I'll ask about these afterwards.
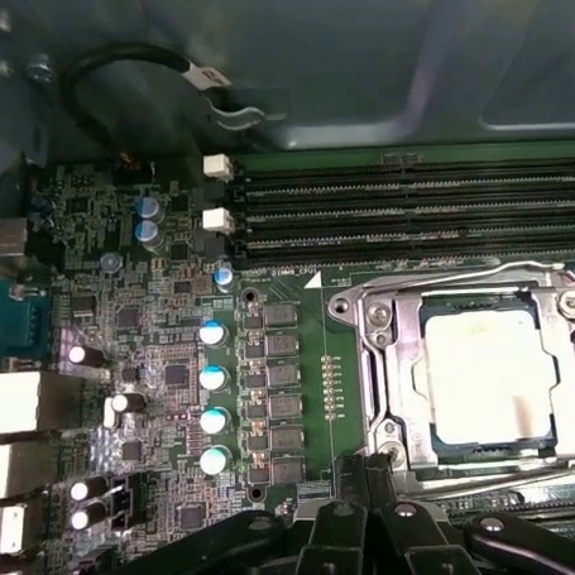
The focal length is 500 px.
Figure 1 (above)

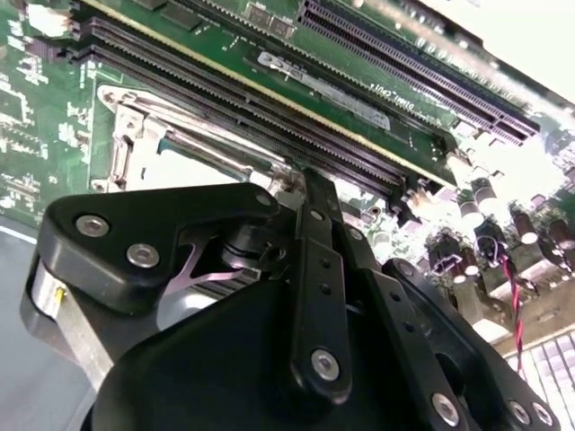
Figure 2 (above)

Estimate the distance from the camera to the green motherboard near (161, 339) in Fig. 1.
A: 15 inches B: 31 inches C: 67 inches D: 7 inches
D: 7 inches
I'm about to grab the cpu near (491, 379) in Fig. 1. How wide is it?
2 inches
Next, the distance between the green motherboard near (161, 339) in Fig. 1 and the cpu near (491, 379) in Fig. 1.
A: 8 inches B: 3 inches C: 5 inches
C: 5 inches
